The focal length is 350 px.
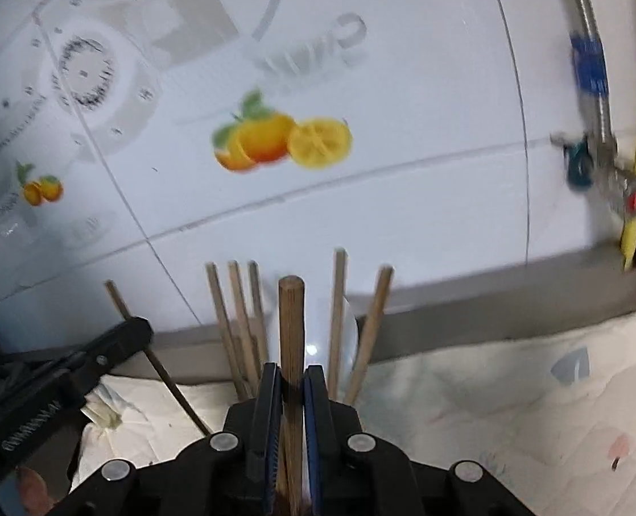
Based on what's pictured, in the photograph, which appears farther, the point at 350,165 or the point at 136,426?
the point at 136,426

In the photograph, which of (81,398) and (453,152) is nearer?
(81,398)

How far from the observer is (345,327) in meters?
0.213

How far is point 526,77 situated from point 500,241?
140 millimetres

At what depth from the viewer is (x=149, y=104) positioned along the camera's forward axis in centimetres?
22.4

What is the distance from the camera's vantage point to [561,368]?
262mm

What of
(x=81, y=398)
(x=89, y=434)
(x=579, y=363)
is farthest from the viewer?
(x=89, y=434)

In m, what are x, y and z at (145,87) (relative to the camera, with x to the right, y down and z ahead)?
(-0.125, -0.130, 0.216)

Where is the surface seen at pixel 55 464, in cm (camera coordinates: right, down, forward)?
(-34.8, 27.4, 30.7)

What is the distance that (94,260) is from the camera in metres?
0.312

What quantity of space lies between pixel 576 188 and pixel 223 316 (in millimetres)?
311

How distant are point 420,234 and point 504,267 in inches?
3.50

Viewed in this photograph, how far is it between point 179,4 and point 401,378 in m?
0.366

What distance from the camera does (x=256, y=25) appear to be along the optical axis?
0.193m

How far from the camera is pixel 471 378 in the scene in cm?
29.2

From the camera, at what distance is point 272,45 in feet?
0.659

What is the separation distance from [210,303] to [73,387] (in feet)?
0.720

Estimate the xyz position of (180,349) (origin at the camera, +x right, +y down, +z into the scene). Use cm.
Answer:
(-14.3, 9.5, 33.7)

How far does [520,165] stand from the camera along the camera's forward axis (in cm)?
23.4

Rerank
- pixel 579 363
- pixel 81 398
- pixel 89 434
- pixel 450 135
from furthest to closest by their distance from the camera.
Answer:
pixel 89 434 > pixel 579 363 > pixel 450 135 > pixel 81 398

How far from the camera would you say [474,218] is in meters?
0.263

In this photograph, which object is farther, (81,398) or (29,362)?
(29,362)

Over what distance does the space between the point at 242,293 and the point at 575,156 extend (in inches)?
11.12
